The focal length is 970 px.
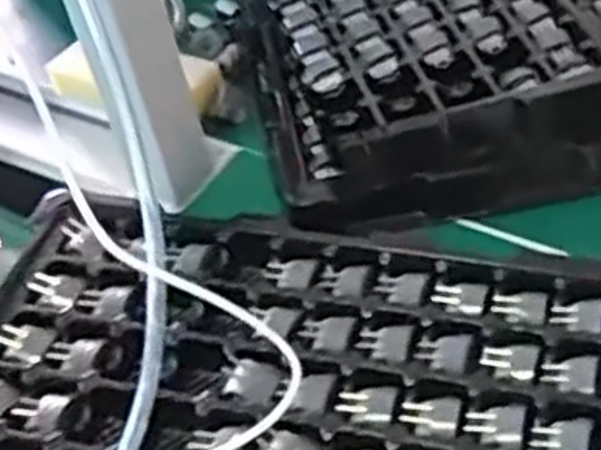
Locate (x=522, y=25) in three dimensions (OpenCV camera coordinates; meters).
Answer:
(0.150, -0.135, 0.643)

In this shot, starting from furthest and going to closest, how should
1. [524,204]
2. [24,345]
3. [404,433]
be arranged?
[524,204]
[24,345]
[404,433]

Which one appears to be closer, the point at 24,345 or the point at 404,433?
the point at 404,433

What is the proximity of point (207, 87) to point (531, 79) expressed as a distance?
23.6 centimetres

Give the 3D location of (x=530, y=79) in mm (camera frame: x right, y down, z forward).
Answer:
(145, -91, 599)

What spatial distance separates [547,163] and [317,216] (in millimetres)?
146

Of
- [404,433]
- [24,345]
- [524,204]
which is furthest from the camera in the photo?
[524,204]

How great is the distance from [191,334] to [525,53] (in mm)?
281

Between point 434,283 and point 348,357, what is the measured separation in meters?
0.066

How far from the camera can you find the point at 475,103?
0.581 meters

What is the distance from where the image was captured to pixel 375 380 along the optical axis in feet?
1.630

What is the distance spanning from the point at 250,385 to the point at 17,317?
0.473 ft

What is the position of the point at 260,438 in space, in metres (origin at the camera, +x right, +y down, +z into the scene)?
(-0.019, 0.103, 0.478)

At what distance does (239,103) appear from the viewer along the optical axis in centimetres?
70.0

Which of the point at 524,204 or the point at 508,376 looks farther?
the point at 524,204

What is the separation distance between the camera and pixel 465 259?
53.9cm

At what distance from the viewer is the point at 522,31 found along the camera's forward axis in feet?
2.090

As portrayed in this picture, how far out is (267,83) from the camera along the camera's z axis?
680mm

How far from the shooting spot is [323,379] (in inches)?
19.82

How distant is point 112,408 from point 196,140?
7.78 inches

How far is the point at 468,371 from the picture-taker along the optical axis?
1.610ft

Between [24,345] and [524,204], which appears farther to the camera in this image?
[524,204]

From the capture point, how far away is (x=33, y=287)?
22.45 inches
